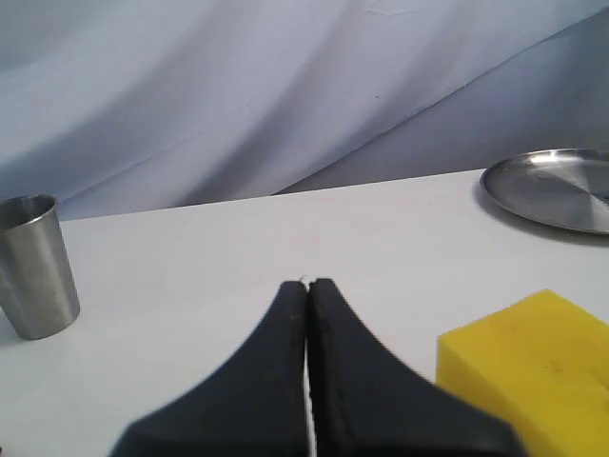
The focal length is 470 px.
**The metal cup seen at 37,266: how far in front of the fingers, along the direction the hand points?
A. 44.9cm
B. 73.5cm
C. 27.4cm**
C.

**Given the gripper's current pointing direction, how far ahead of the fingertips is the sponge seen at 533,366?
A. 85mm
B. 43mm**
A.

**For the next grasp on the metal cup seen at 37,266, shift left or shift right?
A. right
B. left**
B.

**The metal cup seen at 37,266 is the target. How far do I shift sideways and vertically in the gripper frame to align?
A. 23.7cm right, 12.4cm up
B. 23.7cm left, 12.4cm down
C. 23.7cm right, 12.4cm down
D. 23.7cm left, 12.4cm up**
B.

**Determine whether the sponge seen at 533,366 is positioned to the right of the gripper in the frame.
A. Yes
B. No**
A.

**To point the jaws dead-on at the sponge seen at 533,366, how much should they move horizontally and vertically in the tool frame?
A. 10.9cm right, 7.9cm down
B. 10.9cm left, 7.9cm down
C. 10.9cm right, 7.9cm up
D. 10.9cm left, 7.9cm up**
A.

